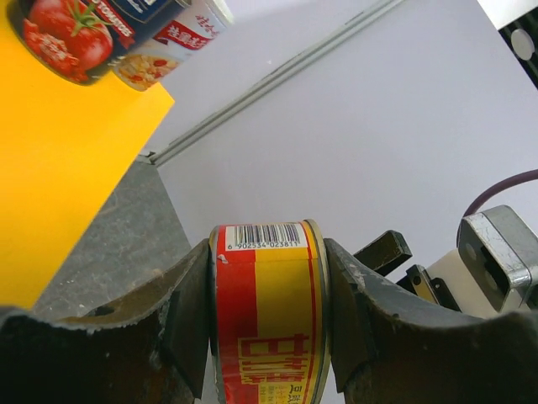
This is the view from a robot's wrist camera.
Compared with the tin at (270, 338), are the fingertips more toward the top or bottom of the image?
The fingertips are nearer the top of the image than the tin at (270, 338).
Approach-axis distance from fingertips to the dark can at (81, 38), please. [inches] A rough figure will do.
Around 6in to go.
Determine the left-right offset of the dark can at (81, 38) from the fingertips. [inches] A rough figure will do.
From here, 5in left.
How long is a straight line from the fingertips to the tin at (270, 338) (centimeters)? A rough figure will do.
4cm away.
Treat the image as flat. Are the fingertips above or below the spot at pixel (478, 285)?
In the image, the fingertips are above the spot at pixel (478, 285).
